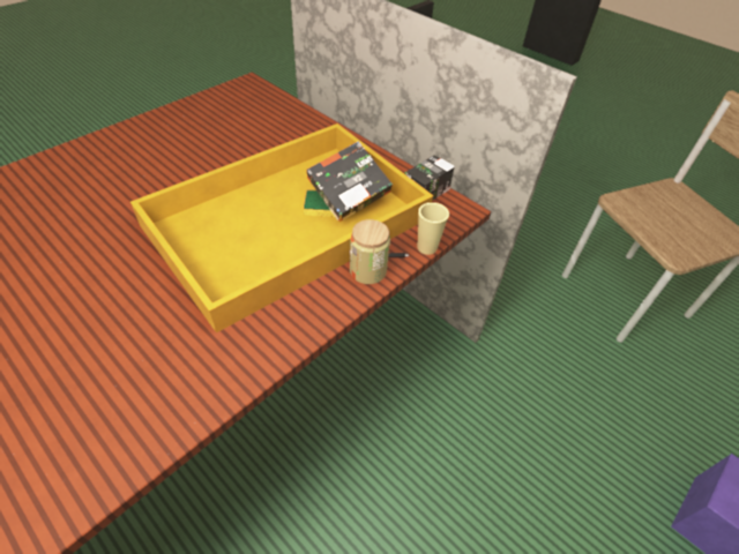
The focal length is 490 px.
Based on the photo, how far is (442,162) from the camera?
1306mm

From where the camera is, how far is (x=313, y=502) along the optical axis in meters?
1.57

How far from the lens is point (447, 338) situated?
2.02m

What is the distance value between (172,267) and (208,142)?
0.53 metres

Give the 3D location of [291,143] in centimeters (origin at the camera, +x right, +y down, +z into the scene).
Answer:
(-21.3, -36.4, 133.4)

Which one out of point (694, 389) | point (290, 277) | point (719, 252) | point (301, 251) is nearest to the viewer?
point (290, 277)

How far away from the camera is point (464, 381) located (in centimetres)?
189.4

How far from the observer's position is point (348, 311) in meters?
1.06

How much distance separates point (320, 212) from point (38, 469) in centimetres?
77.2

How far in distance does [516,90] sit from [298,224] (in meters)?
0.68

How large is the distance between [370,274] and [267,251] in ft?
0.86

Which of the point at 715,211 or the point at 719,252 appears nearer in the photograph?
the point at 719,252

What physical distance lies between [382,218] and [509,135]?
50.8cm

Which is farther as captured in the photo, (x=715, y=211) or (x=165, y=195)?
(x=715, y=211)

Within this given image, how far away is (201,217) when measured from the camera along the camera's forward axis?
4.026 feet

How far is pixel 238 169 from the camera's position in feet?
4.17

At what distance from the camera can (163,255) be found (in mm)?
1112

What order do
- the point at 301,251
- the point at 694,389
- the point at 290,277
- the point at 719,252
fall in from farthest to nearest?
the point at 694,389 > the point at 719,252 > the point at 301,251 > the point at 290,277

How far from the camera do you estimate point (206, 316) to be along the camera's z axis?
3.333 feet

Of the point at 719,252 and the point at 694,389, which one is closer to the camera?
the point at 719,252

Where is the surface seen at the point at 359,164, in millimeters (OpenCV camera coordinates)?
(-25, -283, 1231)

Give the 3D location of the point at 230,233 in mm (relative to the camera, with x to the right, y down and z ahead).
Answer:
(-339, -106, 1194)

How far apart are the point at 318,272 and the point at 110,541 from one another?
1111mm
